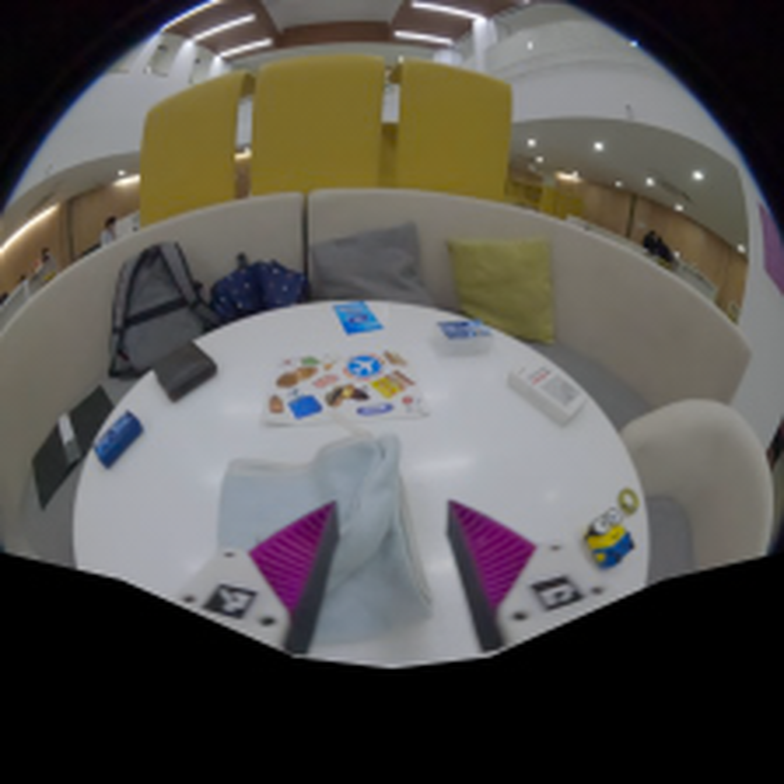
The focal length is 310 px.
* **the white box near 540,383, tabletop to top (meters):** 0.02
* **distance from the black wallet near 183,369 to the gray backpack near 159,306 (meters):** 0.70
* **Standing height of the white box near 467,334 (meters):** 0.04
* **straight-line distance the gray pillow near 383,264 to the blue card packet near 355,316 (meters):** 0.55
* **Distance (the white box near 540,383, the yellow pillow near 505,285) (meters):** 0.74
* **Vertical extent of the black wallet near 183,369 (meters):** 0.03
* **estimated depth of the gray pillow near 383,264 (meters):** 1.05
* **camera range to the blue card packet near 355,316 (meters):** 0.59
